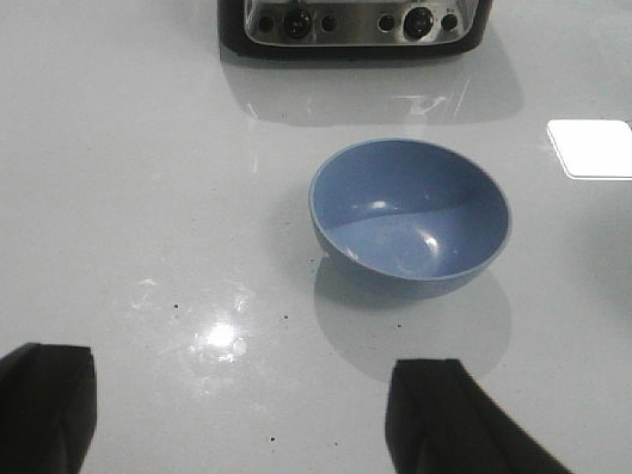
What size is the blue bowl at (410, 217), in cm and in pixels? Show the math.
Actual span ≈ 13.2 cm
Opposite edges: (309, 194), (505, 242)
Span in the image = √((505 − 309)² + (242 − 194)²) = 202 px
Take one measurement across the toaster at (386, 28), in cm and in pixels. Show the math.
Actual span ≈ 25.8 cm
Opposite edges: (219, 28), (484, 28)
Span in the image = 484 − 219 = 265 px
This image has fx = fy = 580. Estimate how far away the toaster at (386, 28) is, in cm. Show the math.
Distance = focal length × actual span / span in the image = 580 × 25.8 / 265 = 56.5 cm
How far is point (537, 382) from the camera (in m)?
0.378
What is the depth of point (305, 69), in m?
0.601
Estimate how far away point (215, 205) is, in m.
0.481
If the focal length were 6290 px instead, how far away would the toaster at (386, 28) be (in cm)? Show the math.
Distance = focal length × actual span / span in the image = 6290 × 25.8 / 265 = 612.4 cm
